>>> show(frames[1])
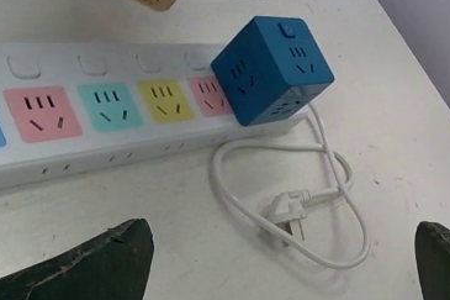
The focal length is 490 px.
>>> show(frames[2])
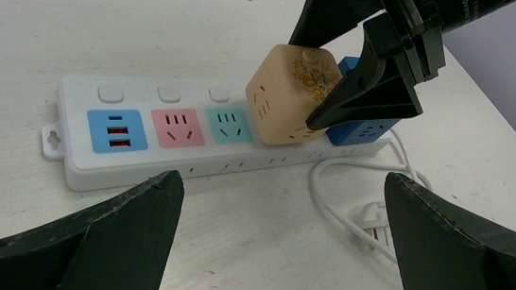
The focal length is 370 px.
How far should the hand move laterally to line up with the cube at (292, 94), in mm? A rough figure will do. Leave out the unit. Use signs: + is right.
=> +3
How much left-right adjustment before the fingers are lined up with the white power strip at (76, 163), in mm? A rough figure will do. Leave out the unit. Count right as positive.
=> -129
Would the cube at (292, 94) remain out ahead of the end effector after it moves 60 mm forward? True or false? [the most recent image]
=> True
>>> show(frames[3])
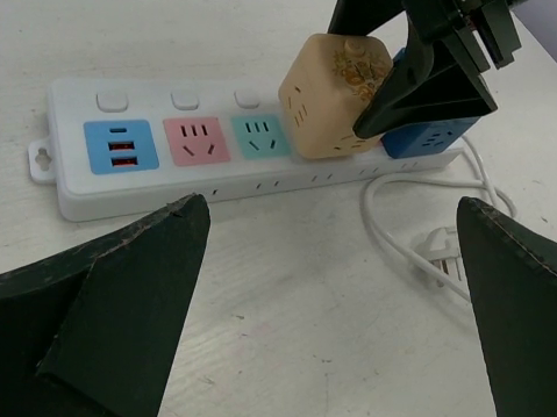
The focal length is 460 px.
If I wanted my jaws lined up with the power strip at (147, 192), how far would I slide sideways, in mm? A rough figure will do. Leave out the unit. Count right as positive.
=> -102
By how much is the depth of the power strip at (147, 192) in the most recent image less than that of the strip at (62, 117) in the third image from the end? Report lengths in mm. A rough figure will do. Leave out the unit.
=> 38
